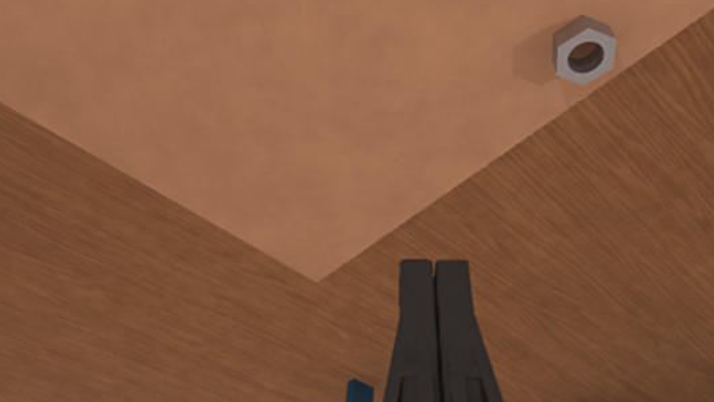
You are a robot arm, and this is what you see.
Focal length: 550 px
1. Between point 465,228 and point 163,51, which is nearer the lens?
point 163,51
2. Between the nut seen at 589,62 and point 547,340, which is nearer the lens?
nut seen at 589,62
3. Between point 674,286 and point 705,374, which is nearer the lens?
point 674,286
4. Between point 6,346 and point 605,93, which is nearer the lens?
point 605,93
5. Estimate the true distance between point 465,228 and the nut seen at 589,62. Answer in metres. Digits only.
1.25
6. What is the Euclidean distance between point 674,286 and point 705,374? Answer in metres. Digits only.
0.63
